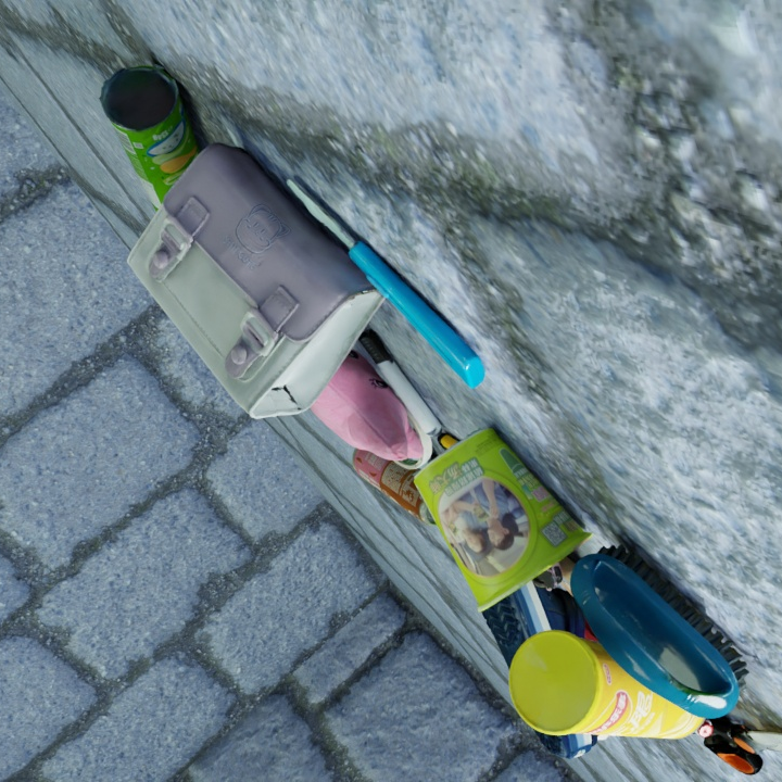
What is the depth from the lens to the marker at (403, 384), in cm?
97.0
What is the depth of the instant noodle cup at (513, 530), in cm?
82.2
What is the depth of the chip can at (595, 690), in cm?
77.3
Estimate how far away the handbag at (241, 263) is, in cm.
83.3
